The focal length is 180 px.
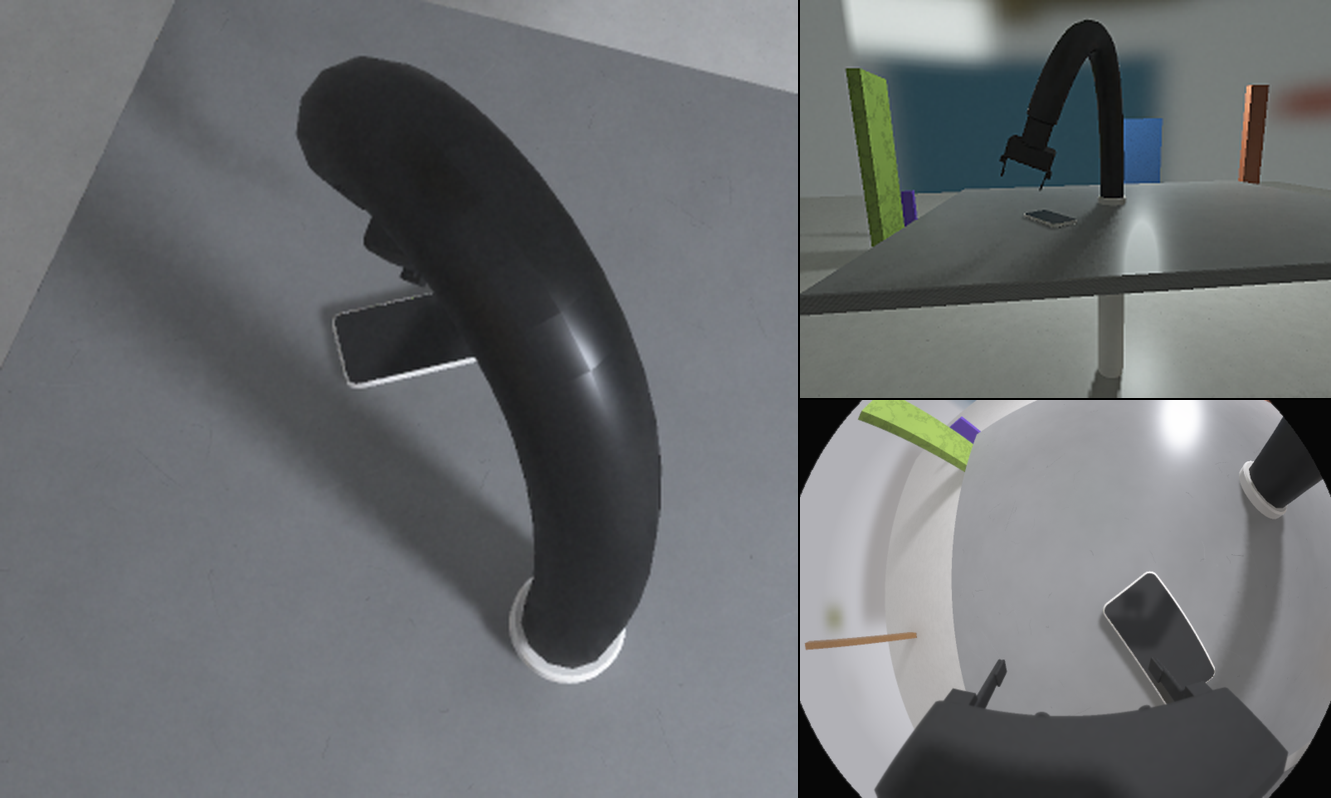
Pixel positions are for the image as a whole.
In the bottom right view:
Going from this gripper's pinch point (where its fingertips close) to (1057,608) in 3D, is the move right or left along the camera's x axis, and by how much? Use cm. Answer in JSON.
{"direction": "left", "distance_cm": 2.0}

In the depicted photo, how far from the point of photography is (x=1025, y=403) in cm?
105.7

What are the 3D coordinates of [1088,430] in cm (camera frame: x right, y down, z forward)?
(3.8, -28.1, 19.9)

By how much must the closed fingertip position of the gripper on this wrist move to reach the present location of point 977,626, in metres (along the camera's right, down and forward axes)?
(-0.158, 0.003, 0.163)

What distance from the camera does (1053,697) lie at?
217 mm

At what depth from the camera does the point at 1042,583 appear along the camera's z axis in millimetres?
224

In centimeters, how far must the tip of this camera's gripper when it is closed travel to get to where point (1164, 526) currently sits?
17.6

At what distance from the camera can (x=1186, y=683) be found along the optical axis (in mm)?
150

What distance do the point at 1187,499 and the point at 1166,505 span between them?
32mm

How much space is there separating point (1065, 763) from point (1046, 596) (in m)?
0.200

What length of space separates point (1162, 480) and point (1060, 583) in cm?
19.1

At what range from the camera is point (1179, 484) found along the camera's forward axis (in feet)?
0.515

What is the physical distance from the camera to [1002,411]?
46.90 inches

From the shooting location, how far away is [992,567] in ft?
0.843

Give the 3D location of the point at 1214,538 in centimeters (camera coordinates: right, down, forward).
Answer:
(17.3, -7.1, 14.5)

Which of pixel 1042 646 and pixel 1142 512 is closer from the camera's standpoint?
pixel 1142 512

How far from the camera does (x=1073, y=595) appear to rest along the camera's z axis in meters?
0.209

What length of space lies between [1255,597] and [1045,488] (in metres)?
0.321

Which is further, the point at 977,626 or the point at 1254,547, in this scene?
the point at 977,626

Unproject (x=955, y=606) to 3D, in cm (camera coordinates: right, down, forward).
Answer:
(-21.1, 1.4, 29.5)

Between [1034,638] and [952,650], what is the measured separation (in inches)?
54.91

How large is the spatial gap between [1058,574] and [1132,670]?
0.478 ft

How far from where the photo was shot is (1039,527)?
22.7 centimetres
